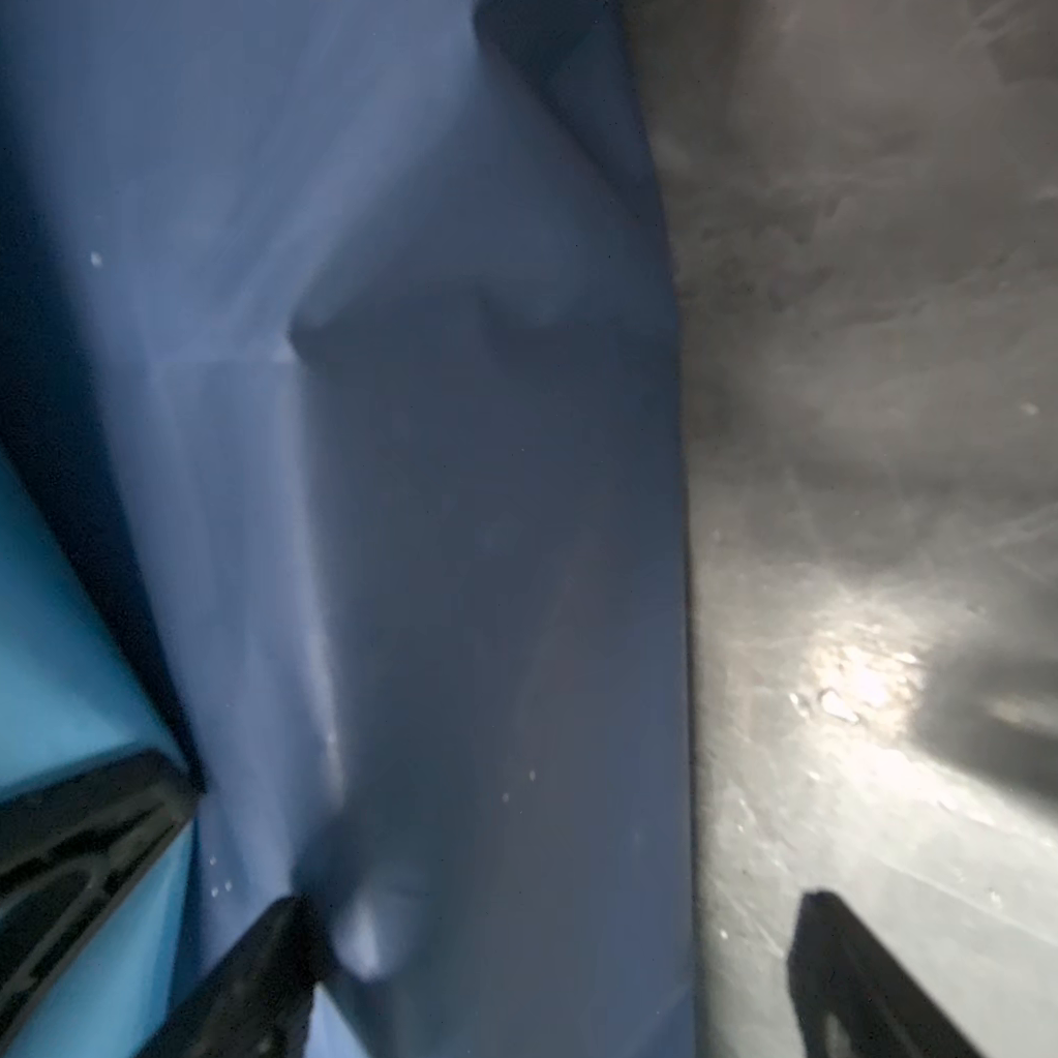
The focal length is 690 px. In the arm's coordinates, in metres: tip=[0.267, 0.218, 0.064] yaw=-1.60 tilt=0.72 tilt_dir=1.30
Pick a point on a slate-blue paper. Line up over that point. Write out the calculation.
Slate-blue paper: pixel (276, 167)
Spot straight below the gripper: (728, 740)
Offset right in the image ≈ -0.016 m
Offset up in the image ≈ 0.088 m
Image right, in the arm's axes = (cos(yaw), sin(yaw)) = (cos(-1.60), sin(-1.60)) = (-0.029, -1.000)
Image up, in the arm's axes = (-sin(yaw), cos(yaw)) = (1.000, -0.029)
Move = offset right × image right + offset up × image up = -0.016 × (-0.029, -1.000) + 0.088 × (1.000, -0.029) = (0.088, 0.013) m
Goal = tip + move = (0.267, 0.218) + (0.088, 0.013) = (0.355, 0.231) m
Length of the move = √(0.088² + 0.013²) = 0.089 m
Lined up before the move (within 0.02 m)? 0.089 ≥ 0.02, so no
